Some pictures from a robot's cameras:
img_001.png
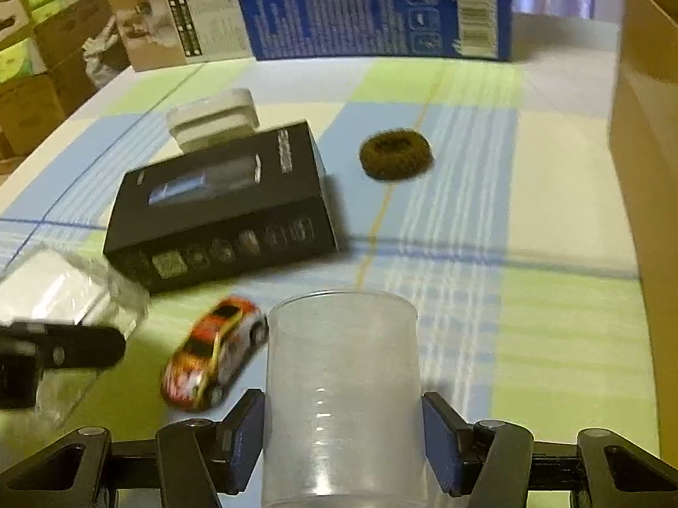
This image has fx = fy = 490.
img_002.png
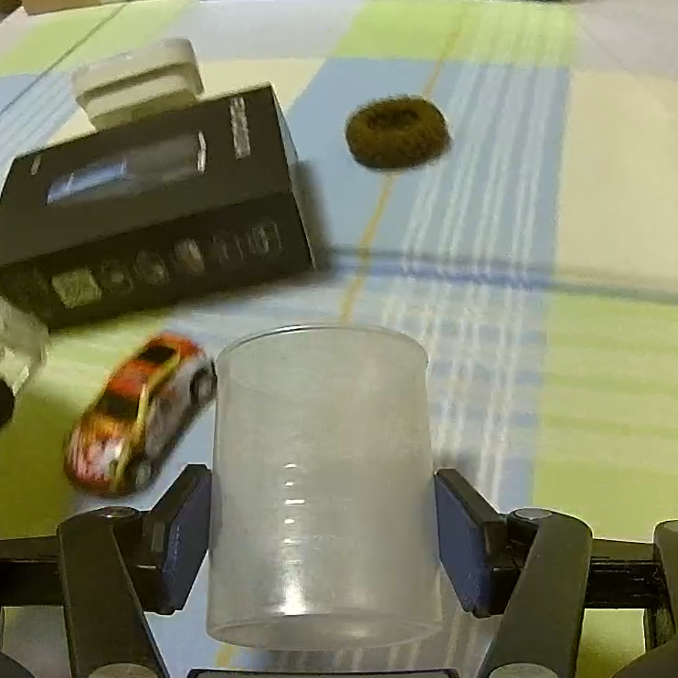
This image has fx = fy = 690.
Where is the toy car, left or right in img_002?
left
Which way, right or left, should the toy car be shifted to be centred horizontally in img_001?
right
